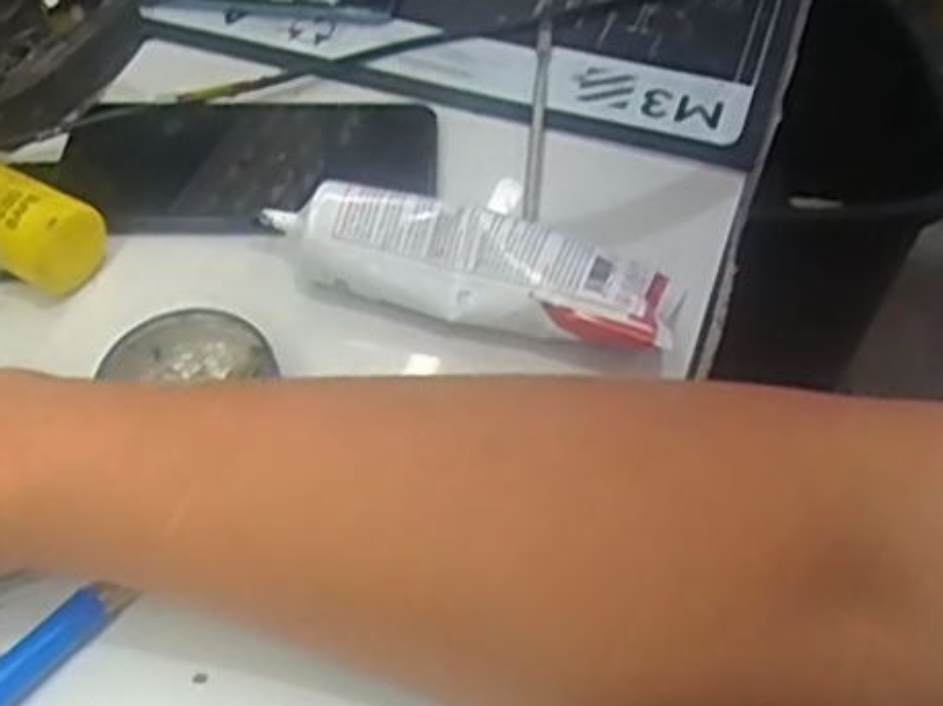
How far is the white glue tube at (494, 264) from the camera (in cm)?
43.2
